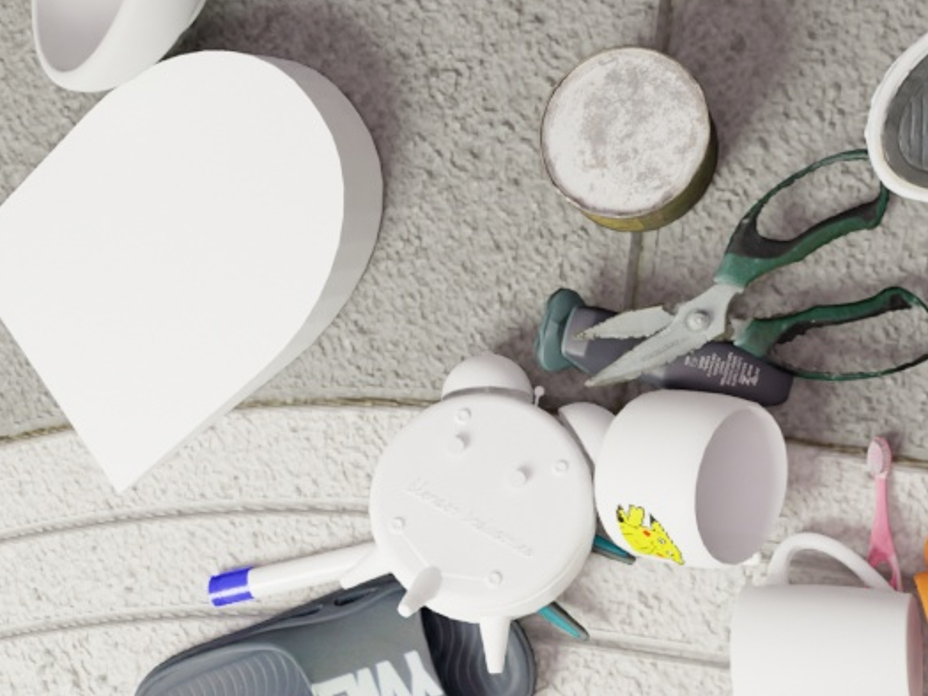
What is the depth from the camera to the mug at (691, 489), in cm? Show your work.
Opposite edges: (594, 478), (788, 478)
Actual size across the line of sight ≈ 10.6 cm
Size in pixels = 788 − 594 = 194 px
Focal length ≈ 1630 px
Depth = focal length × actual size / size in pixels = 1630 × 10.6 / 194 = 89.1 cm
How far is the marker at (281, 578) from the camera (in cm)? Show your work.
Opposite edges: (208, 590), (373, 557)
Actual size across the line of sight ≈ 10.4 cm
Size in pixels = √((373 − 208)² + (590 − 557)²) = 168 px
Depth = focal length × actual size / size in pixels = 1630 × 10.4 / 168 = 100.9 cm
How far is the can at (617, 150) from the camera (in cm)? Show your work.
Opposite edges: (628, 46), (628, 231)
Actual size across the line of sight ≈ 10.2 cm
Size in pixels = 231 − 46 = 185 px
Depth = focal length × actual size / size in pixels = 1630 × 10.2 / 185 = 89.9 cm
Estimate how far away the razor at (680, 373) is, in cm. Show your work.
Opposite edges: (539, 336), (793, 375)
Actual size across the line of sight ≈ 14.4 cm
Size in pixels = √((793 − 539)² + (375 − 336)²) = 257 px
Depth = focal length × actual size / size in pixels = 1630 × 14.4 / 257 = 91.3 cm
